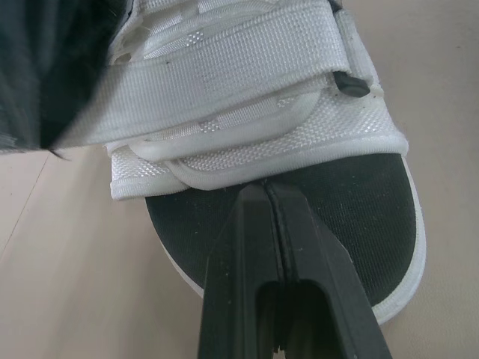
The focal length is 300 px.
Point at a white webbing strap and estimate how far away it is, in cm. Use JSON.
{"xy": [288, 45], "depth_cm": 8.7}
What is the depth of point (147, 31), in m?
0.102
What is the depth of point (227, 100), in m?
0.092
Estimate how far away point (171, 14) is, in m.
0.101
